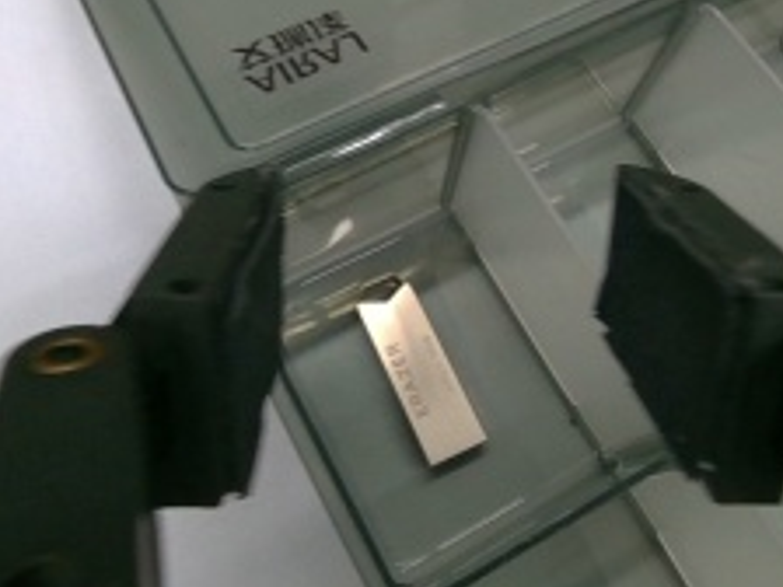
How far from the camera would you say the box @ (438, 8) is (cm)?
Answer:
18.2 centimetres
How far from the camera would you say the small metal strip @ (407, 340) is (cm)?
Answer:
14.8 centimetres
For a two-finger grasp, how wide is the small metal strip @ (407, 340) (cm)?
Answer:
1.2 centimetres
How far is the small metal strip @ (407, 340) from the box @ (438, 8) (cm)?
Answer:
8.2 centimetres
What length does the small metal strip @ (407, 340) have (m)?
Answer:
0.036 metres
